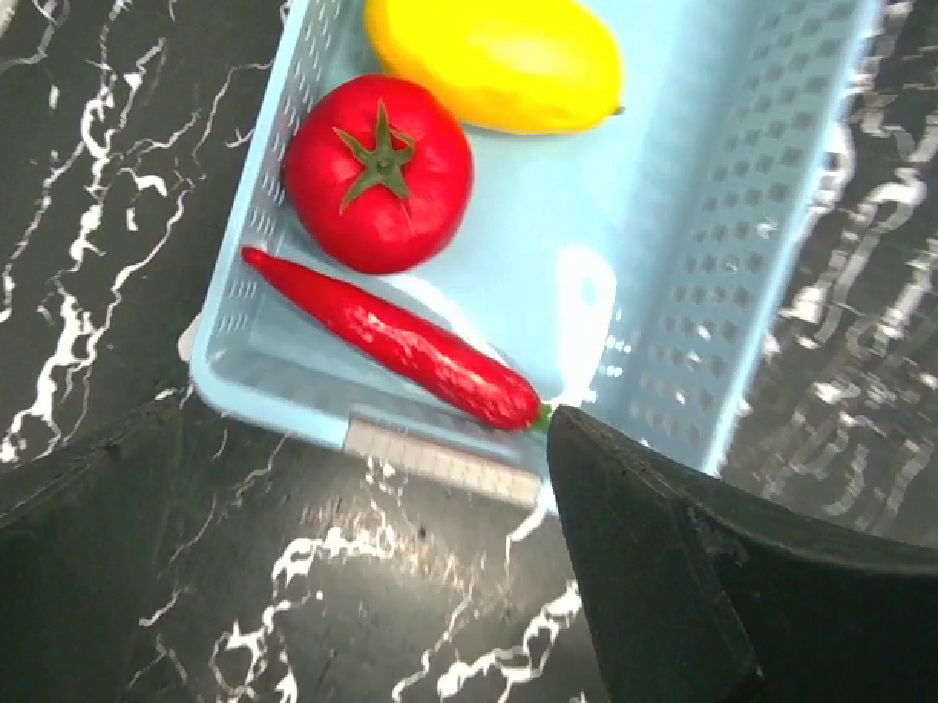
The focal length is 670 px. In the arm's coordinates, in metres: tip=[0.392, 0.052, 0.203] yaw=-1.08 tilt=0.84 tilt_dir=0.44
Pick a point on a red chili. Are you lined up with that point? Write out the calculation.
Red chili: pixel (396, 340)
Where the gripper would land, going straight down: (344, 362)
Error right in the picture ≈ 0.022 m
Error up in the picture ≈ 0.012 m
Picture right, in the arm's axes = (cos(yaw), sin(yaw)) = (cos(-1.08), sin(-1.08)) = (0.471, -0.882)
Picture up, in the arm's axes = (-sin(yaw), cos(yaw)) = (0.882, 0.471)
Move = error right × picture right + error up × picture up = 0.022 × (0.471, -0.882) + 0.012 × (0.882, 0.471) = (0.021, -0.014) m
Target = tip + move = (0.392, 0.052) + (0.021, -0.014) = (0.413, 0.038) m
Distance to move = √(0.021² + (-0.014)²) = 0.025 m
Lined up (within 0.02 m)? 0.025 ≥ 0.02, so no
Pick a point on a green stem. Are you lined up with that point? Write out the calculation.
Green stem: pixel (377, 172)
Where the gripper would land, going straight down: (344, 362)
Error right in the picture ≈ 0.011 m
Error up in the picture ≈ 0.080 m
Picture right, in the arm's axes = (cos(yaw), sin(yaw)) = (cos(-1.08), sin(-1.08)) = (0.471, -0.882)
Picture up, in the arm's axes = (-sin(yaw), cos(yaw)) = (0.882, 0.471)
Move = error right × picture right + error up × picture up = 0.011 × (0.471, -0.882) + 0.080 × (0.882, 0.471) = (0.076, 0.028) m
Target = tip + move = (0.392, 0.052) + (0.076, 0.028) = (0.468, 0.080) m
Distance to move = √(0.076² + 0.028²) = 0.081 m
Lined up (within 0.02 m)? 0.081 ≥ 0.02, so no
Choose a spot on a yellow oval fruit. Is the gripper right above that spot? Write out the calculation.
Yellow oval fruit: pixel (495, 49)
Where the gripper would land, going straight down: (344, 362)
Error right in the picture ≈ 0.061 m
Error up in the picture ≈ 0.136 m
Picture right, in the arm's axes = (cos(yaw), sin(yaw)) = (cos(-1.08), sin(-1.08)) = (0.471, -0.882)
Picture up, in the arm's axes = (-sin(yaw), cos(yaw)) = (0.882, 0.471)
Move = error right × picture right + error up × picture up = 0.061 × (0.471, -0.882) + 0.136 × (0.882, 0.471) = (0.149, 0.010) m
Target = tip + move = (0.392, 0.052) + (0.149, 0.010) = (0.541, 0.062) m
Distance to move = √(0.149² + 0.010²) = 0.149 m
Lined up (within 0.02 m)? 0.149 ≥ 0.02, so no
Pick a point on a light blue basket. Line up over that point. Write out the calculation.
Light blue basket: pixel (730, 213)
Where the gripper would land, going straight down: (344, 362)
Error right in the picture ≈ 0.168 m
Error up in the picture ≈ 0.069 m
Picture right, in the arm's axes = (cos(yaw), sin(yaw)) = (cos(-1.08), sin(-1.08)) = (0.471, -0.882)
Picture up, in the arm's axes = (-sin(yaw), cos(yaw)) = (0.882, 0.471)
Move = error right × picture right + error up × picture up = 0.168 × (0.471, -0.882) + 0.069 × (0.882, 0.471) = (0.140, -0.116) m
Target = tip + move = (0.392, 0.052) + (0.140, -0.116) = (0.532, -0.064) m
Distance to move = √(0.140² + (-0.116)²) = 0.182 m
Lined up before the move (within 0.02 m)? 0.182 ≥ 0.02, so no
